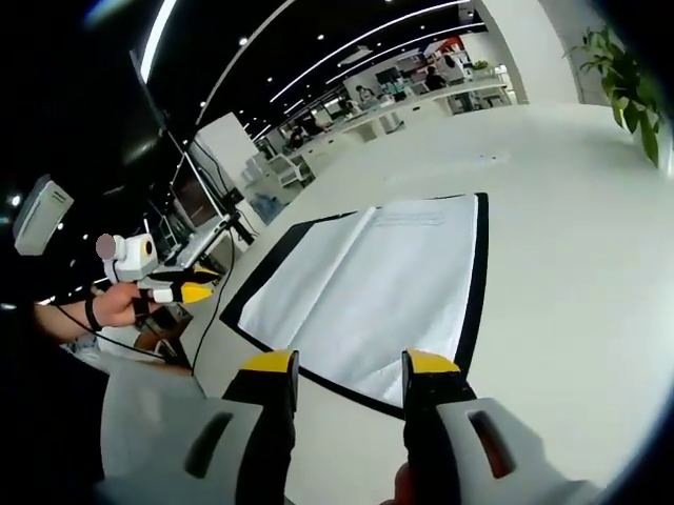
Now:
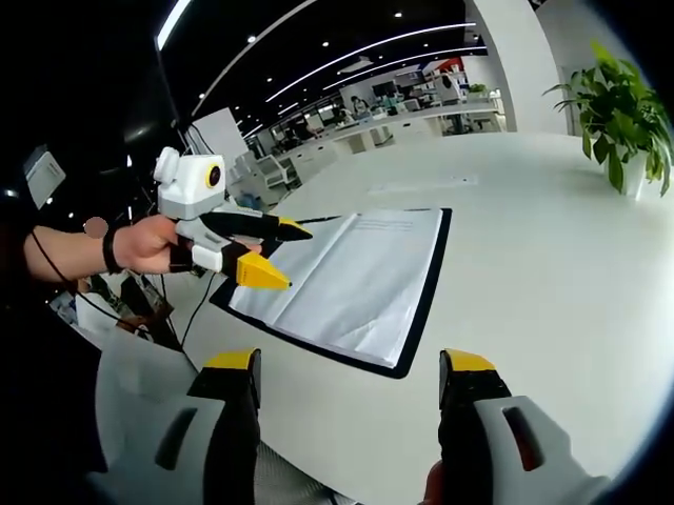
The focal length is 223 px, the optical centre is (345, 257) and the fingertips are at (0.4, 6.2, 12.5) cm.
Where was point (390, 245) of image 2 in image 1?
[419, 241]
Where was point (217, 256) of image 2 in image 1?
[169, 292]
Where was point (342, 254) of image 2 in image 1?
[364, 256]
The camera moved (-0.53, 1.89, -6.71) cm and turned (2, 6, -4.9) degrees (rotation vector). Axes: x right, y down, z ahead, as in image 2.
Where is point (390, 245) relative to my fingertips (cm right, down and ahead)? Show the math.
In image 1: (419, 241)
Lens distortion: small
With the camera's turn undone = (419, 241) rotated by (-2, -6, 4.9) degrees = (395, 254)
Disparity in y = 254 - 245 = 9 px, too small to triangulate
Estimated depth: about 35.2 cm
Right of the camera = (x - centre x) * depth / focal length = (390 - 345) * 35.2 / 223 = 7.1 cm
Down from the camera = (y - centre y) * depth / focal length = (245 - 257) * 35.2 / 223 = -1.9 cm
Offset = (right, down, depth) - fingertips = (7.1, -1.9, 35.2) - (0.4, 6.2, 12.5) = (6.7, -8.1, 22.7) cm
Between the fingers? no
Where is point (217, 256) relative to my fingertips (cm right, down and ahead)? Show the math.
In image 1: (169, 292)
Lens distortion: too large to triangulate
Estimated depth: about 17.0 cm
Right of the camera: about -11.1 cm
Down from the camera: about -0.1 cm
Offset = (right, down, depth) - fingertips = (-11.1, -0.1, 17.0) - (0.4, 6.2, 12.5) = (-11.5, -6.3, 4.5) cm
Between the fingers? no
